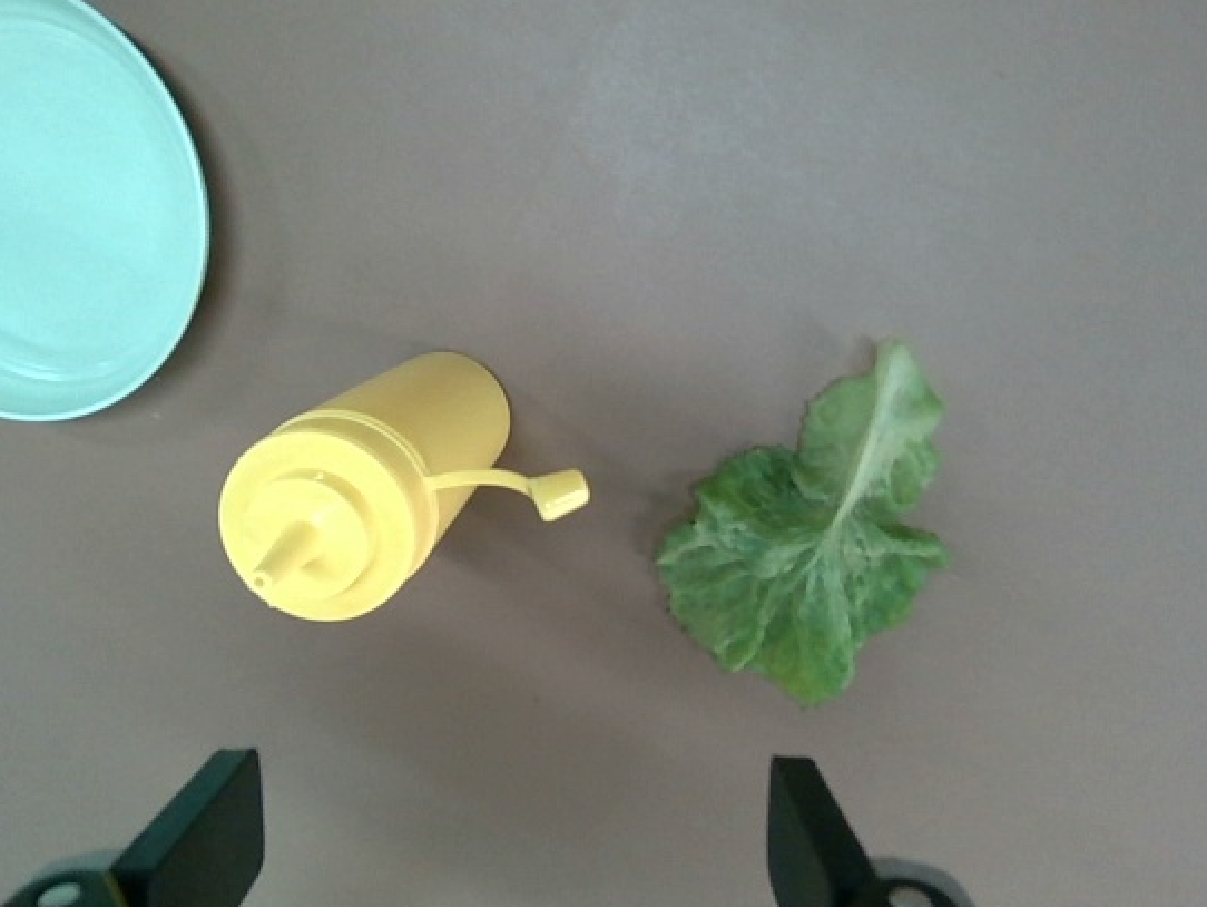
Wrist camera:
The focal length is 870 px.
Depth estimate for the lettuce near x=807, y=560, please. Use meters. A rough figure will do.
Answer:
0.39 m
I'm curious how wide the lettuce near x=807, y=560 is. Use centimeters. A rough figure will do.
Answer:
14 cm
